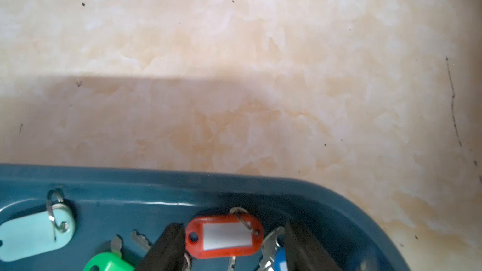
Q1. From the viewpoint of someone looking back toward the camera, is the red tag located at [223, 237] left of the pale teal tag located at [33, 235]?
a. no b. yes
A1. b

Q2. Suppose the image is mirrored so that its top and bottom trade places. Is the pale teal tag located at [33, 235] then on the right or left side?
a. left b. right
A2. a

